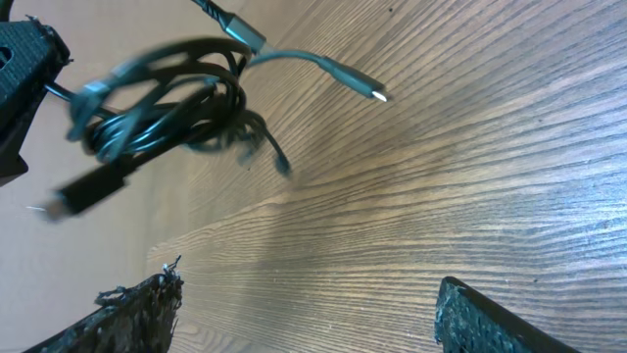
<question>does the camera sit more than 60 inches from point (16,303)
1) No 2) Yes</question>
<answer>1)</answer>
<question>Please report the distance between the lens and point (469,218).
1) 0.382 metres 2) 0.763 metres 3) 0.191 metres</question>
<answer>3)</answer>
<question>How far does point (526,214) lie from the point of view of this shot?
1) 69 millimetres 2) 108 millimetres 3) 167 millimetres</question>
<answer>3)</answer>
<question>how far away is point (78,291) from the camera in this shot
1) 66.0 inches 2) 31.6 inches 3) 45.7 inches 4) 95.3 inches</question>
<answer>2)</answer>
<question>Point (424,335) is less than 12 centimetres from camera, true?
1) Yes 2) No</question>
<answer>2)</answer>
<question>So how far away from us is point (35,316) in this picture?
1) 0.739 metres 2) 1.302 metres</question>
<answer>1)</answer>
